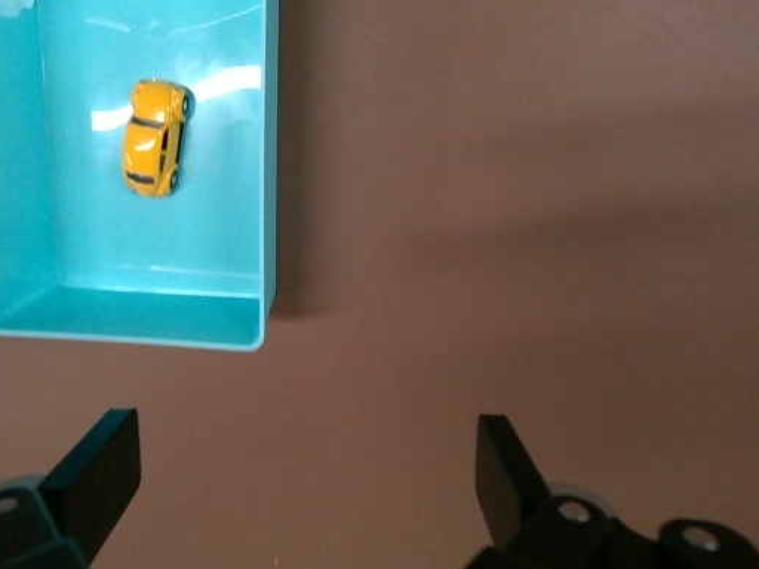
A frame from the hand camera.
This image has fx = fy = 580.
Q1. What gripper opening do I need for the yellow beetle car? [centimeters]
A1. 4.8 centimetres

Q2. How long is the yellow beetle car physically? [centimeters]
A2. 10.1 centimetres

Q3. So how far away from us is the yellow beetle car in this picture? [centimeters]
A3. 49.5 centimetres

